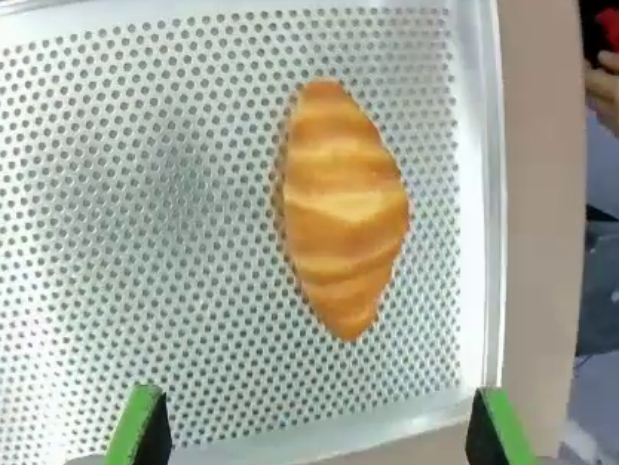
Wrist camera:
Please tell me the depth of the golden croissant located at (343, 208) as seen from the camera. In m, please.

0.268 metres

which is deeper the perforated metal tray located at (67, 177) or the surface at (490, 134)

the surface at (490, 134)

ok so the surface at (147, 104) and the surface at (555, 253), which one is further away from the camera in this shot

the surface at (555, 253)

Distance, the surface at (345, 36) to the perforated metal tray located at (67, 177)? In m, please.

0.176 metres

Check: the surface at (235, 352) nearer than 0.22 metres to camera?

no

